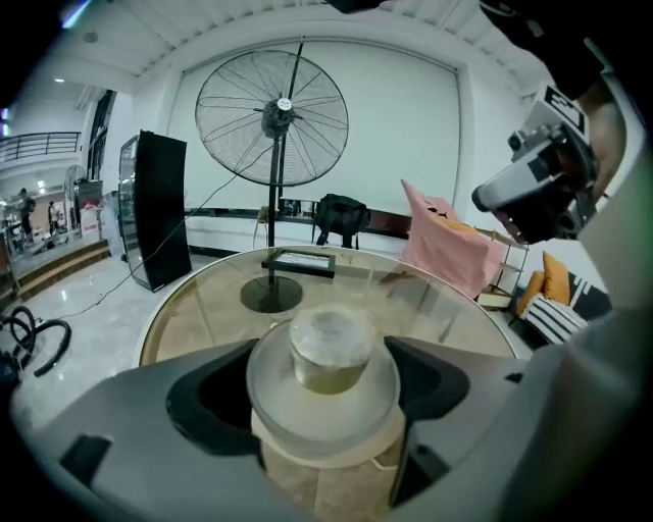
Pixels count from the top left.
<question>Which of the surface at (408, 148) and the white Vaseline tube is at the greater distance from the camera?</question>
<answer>I can't answer that: there isn't a white Vaseline tube in the photo.</answer>
<question>The surface at (404, 132) further away than the surface at (267, 173)? (Y/N)</question>
<answer>Y.</answer>
<question>is the surface at (343, 171) more distant from the lens than the pink cloth
(Y/N)</question>
<answer>Y.</answer>
<question>Depth reading at the surface at (328, 232)? [centimeters]</question>
<answer>Roughly 129.8 cm.</answer>
